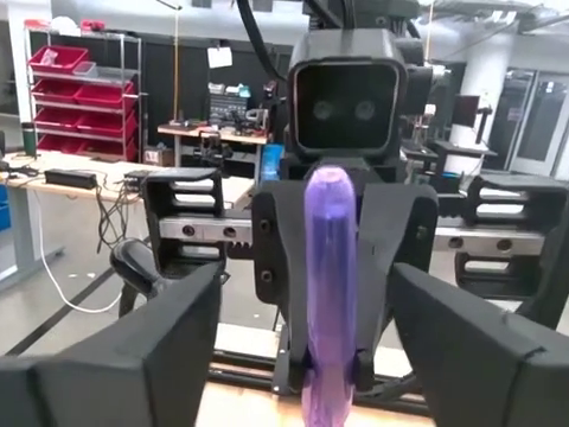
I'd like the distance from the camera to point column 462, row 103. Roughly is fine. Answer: Approximately 3.6 meters.
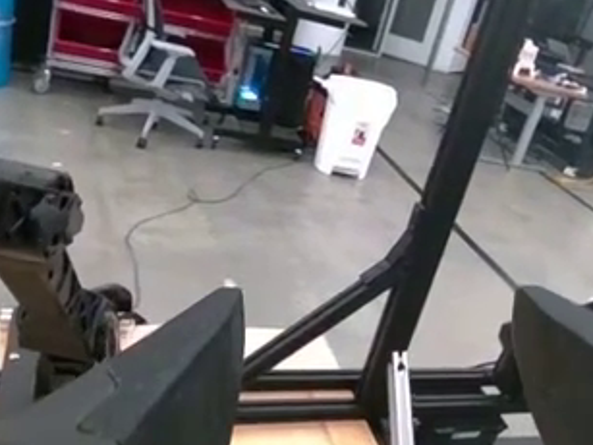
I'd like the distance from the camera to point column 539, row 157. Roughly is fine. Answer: Approximately 5.4 meters.
